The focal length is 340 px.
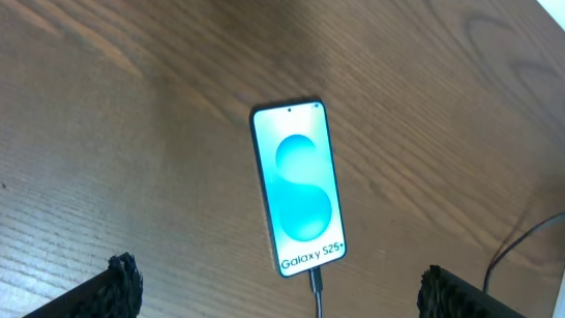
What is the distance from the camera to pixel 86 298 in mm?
74

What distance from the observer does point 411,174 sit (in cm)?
38.0

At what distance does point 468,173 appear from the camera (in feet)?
1.378

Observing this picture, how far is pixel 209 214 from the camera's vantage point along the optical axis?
0.287 metres

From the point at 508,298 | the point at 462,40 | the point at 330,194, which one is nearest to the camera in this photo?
the point at 330,194

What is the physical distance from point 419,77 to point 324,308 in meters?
0.272

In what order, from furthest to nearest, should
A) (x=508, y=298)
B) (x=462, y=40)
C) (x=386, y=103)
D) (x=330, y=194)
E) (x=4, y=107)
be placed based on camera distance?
(x=508, y=298) → (x=462, y=40) → (x=386, y=103) → (x=330, y=194) → (x=4, y=107)

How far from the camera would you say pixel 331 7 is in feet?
1.097

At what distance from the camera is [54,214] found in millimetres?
240

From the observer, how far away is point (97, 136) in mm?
251

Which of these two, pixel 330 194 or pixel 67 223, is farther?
pixel 330 194

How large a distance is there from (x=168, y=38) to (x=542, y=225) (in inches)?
21.96

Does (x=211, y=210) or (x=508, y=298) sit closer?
(x=211, y=210)

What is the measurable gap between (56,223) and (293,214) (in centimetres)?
18.8

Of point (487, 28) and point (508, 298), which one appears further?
point (508, 298)

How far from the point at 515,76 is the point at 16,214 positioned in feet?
1.878

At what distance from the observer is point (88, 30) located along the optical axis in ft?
0.814

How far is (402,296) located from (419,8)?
32.7 cm

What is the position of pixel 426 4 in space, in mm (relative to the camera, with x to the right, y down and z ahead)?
(165, -176, 387)

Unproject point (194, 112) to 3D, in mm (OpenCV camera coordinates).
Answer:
(-74, -39, 280)

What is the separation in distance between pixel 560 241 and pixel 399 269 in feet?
1.059

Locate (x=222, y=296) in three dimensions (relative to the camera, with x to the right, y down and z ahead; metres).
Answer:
(-0.052, 0.121, 0.292)

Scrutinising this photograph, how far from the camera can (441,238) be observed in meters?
0.403
